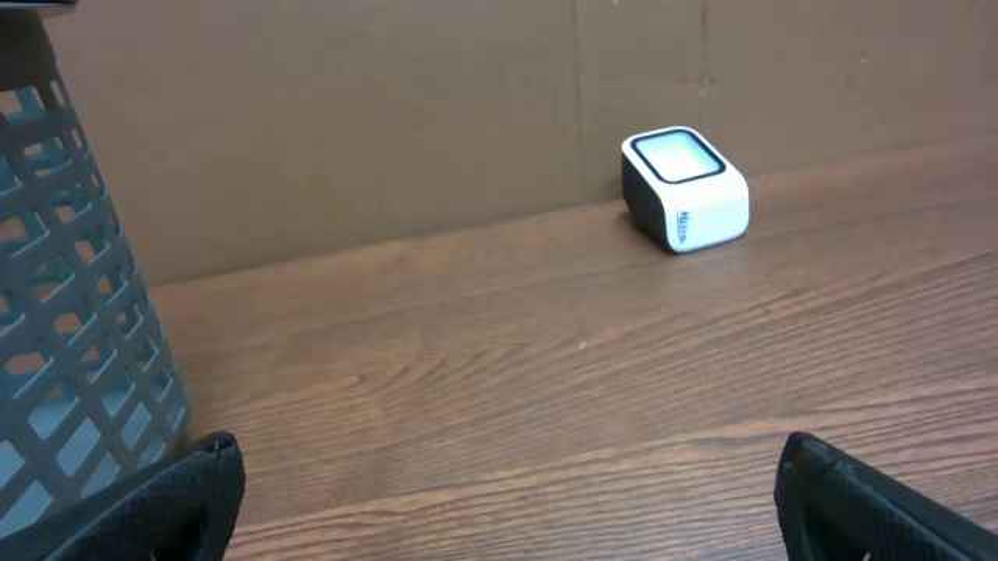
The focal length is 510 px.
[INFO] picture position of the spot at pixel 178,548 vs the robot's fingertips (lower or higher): lower
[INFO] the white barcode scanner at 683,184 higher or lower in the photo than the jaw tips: higher
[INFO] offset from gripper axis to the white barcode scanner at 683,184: right 17.0 cm, then down 5.4 cm
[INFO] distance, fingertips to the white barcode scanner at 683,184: 43.3 cm
